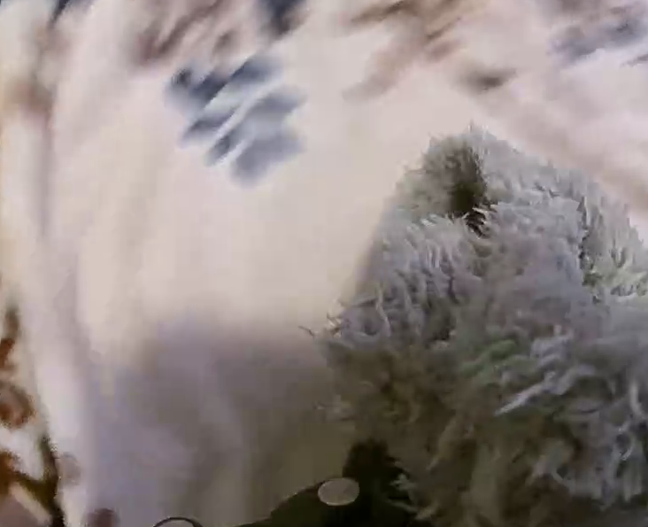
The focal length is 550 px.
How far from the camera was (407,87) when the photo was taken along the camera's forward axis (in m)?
0.254

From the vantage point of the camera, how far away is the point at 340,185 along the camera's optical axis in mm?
224

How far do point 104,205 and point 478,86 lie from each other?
0.630 feet

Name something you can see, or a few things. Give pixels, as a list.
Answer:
- shaggy grey fleece pants [522, 353]

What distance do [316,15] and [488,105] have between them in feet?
0.338

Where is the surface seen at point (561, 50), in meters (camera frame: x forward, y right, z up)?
(0.294, 0.143, 0.135)

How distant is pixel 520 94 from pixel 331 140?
0.374 ft

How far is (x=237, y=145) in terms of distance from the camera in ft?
0.736

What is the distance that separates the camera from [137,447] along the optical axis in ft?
0.558

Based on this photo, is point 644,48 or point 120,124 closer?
point 120,124

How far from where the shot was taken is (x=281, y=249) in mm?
208

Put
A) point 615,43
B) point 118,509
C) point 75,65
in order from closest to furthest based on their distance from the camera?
1. point 118,509
2. point 75,65
3. point 615,43

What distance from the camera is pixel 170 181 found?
211 mm

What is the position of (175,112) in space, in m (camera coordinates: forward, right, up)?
(0.225, -0.068, 0.064)

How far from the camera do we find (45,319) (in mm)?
179

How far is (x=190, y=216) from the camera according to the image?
207 millimetres

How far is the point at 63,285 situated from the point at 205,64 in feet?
0.391

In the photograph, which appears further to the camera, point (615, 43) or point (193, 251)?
point (615, 43)
